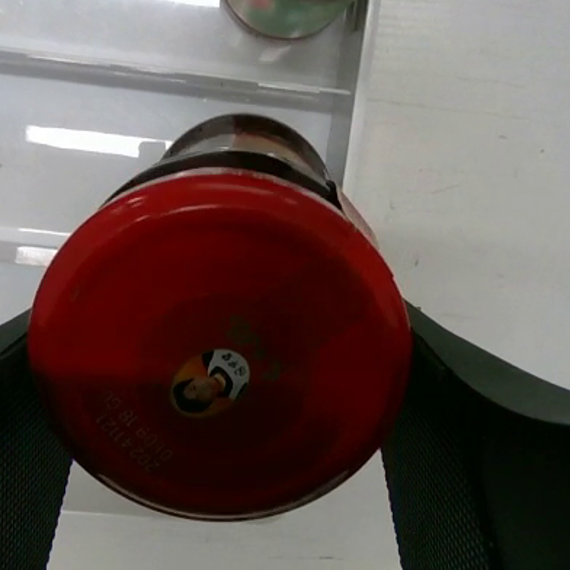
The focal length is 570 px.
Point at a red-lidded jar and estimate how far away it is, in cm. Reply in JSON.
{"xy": [221, 333], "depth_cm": 9.5}
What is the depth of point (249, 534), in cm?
28.4
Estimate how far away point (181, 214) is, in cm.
8.9
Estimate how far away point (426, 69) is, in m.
0.249
